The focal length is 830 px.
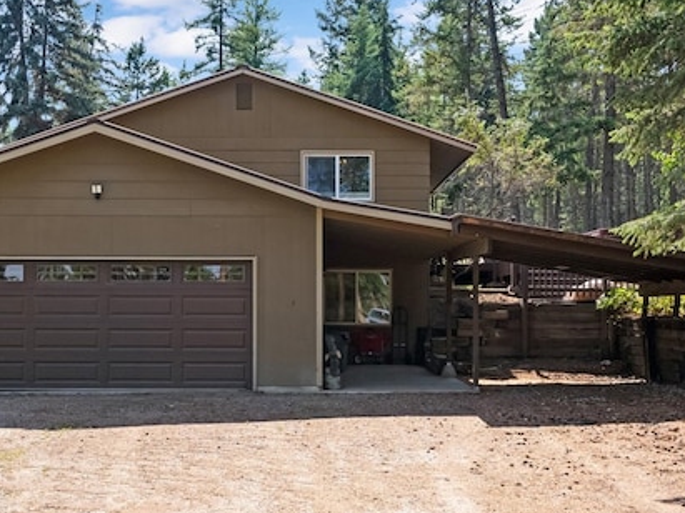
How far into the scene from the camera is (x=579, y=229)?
48.1 meters

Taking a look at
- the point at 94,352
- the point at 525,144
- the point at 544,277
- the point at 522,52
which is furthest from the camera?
the point at 522,52

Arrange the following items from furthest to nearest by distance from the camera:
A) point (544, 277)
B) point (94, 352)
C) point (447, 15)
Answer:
1. point (447, 15)
2. point (544, 277)
3. point (94, 352)

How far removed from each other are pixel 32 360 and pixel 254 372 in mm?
3366

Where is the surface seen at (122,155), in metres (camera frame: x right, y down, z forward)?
(-3.33, -1.53, 12.52)

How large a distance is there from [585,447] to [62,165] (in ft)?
27.8

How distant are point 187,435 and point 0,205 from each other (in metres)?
5.62

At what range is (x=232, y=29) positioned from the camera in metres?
38.9

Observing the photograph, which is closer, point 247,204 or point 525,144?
point 247,204

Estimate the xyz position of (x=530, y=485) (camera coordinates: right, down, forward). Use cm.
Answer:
(155, 189, 684)

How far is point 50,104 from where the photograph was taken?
35.8 m

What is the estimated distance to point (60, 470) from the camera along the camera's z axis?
7172mm

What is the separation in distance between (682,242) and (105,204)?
822 cm

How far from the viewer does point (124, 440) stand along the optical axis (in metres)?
8.59

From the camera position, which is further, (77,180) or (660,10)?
(77,180)

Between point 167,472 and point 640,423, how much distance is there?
5.77 m

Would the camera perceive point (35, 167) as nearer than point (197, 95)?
Yes

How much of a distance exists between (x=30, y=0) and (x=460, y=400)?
32222mm

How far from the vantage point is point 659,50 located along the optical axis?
8440 mm

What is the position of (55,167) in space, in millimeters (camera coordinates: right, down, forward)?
(-4332, -1347, 12448)

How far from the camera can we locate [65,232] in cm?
1244

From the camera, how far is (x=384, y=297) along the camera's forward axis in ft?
58.9

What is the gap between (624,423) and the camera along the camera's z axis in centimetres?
994
